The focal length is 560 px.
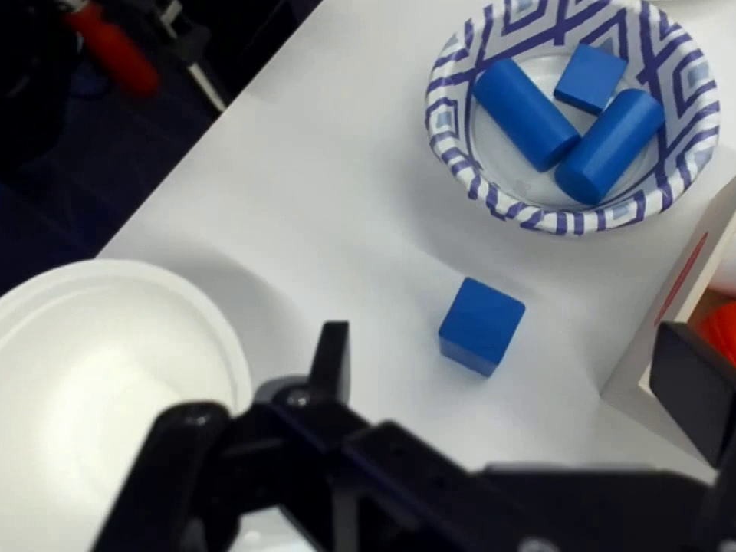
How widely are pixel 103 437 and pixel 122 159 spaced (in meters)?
1.08

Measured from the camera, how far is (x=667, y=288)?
287 millimetres

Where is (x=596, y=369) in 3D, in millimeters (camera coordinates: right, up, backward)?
(120, -49, -291)

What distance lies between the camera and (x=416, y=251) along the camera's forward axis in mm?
323

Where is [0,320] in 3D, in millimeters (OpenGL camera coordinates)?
(-172, -21, -273)

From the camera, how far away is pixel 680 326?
0.473 feet

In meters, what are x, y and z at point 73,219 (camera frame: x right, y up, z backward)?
(-0.622, 0.120, -1.226)

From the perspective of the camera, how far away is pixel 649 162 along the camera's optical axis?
0.31 m

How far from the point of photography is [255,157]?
352 millimetres

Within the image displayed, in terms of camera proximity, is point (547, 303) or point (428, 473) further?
point (547, 303)

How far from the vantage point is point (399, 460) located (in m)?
0.09

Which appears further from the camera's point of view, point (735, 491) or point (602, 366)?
point (602, 366)

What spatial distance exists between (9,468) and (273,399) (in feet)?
0.75

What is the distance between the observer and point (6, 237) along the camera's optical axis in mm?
1234

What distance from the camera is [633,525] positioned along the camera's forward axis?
0.269 ft

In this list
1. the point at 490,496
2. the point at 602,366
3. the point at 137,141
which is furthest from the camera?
the point at 137,141

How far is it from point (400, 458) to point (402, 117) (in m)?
0.29

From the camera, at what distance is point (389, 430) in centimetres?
9.6

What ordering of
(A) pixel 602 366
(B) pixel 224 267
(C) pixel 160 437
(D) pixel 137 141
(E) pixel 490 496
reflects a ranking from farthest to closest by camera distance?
1. (D) pixel 137 141
2. (B) pixel 224 267
3. (A) pixel 602 366
4. (C) pixel 160 437
5. (E) pixel 490 496

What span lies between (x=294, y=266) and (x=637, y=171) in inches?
7.98

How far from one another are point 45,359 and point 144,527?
0.814 feet

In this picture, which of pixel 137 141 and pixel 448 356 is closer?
pixel 448 356

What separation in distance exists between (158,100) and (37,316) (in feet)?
3.70
